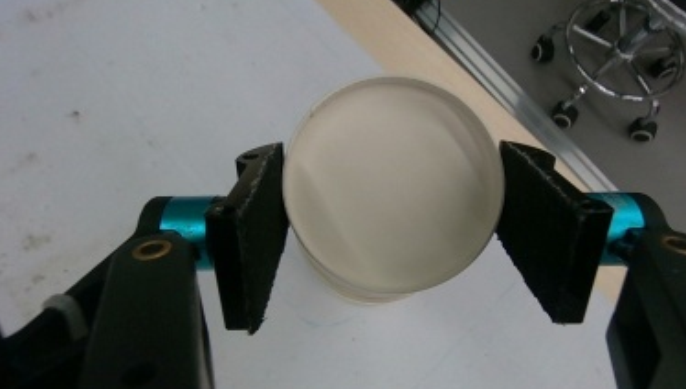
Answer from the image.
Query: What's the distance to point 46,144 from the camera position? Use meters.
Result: That's 0.357 m.
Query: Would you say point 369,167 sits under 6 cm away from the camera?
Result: no
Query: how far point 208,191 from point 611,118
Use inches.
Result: Just about 45.3 in.
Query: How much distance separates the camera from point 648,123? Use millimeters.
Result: That's 1015 mm.
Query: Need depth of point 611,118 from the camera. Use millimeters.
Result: Its depth is about 1074 mm.
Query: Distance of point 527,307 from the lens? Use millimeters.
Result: 317 mm or so.
